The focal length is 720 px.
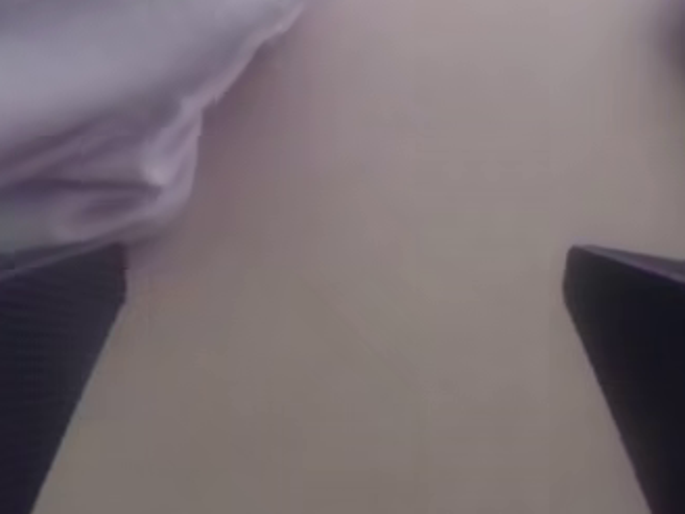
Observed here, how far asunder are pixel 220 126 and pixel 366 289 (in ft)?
0.285

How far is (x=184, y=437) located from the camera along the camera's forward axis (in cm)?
25.8

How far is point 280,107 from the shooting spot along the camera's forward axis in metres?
0.288

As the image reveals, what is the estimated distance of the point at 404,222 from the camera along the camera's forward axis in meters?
0.290

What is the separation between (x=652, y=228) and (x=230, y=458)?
21.0cm

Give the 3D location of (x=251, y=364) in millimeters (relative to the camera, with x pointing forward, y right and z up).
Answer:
(268, -34, -41)

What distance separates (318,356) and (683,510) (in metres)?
0.199

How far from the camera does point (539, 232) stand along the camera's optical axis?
0.302 meters

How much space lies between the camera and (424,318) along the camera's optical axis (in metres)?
0.285

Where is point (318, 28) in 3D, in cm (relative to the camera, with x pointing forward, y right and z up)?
(29.8, -1.1, 9.8)

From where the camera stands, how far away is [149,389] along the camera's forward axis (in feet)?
0.848

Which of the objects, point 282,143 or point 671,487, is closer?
point 671,487

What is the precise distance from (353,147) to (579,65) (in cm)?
12.2

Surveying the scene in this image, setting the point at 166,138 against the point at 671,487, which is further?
the point at 166,138

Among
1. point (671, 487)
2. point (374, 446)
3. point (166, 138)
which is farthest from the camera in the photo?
point (374, 446)

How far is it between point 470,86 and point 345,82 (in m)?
0.057

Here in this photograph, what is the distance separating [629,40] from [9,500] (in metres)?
0.344

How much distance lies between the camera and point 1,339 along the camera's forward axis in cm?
7.8

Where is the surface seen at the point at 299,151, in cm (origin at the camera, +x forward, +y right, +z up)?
(28.7, -1.7, 4.2)

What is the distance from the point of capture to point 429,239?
29.1cm

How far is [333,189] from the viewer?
28.7 centimetres

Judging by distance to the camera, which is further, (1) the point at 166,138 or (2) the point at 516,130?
(2) the point at 516,130

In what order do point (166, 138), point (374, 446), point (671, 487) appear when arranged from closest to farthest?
point (671, 487), point (166, 138), point (374, 446)
